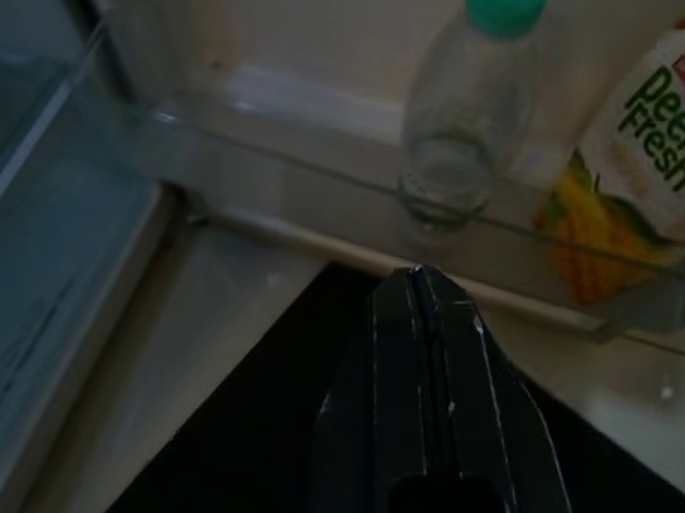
Is pixel (217, 93) located more distant from the camera compared to the Peel Fresh juice carton at pixel (684, 142)?
[A] Yes
[B] No
Answer:
A
